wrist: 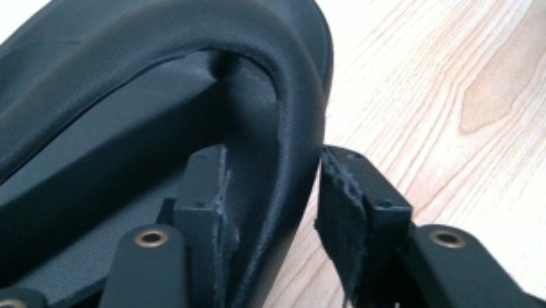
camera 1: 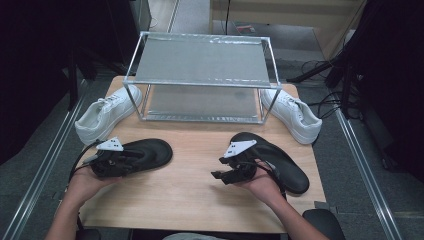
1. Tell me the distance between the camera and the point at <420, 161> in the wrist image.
174 millimeters
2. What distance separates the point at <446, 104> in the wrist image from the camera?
192 millimeters
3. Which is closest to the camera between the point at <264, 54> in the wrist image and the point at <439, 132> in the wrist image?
the point at <264, 54> in the wrist image
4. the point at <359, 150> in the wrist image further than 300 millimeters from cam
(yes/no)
no
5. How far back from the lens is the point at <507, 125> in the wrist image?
197 millimeters
